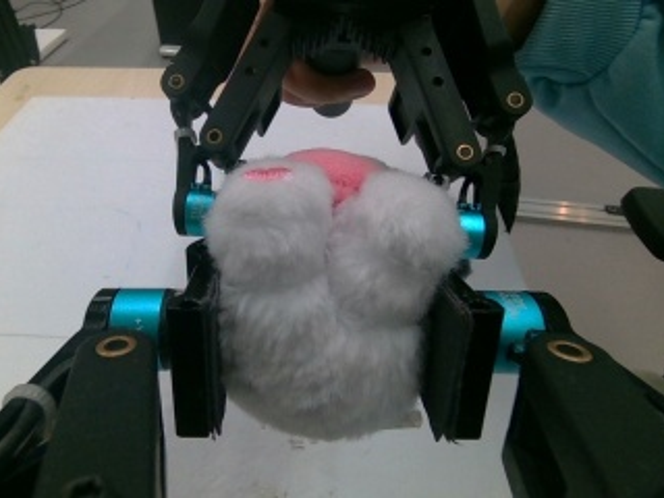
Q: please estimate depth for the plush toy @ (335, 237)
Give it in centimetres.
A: 8.2
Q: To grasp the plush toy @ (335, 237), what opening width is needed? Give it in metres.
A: 0.039
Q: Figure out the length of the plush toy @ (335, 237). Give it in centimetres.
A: 5.8
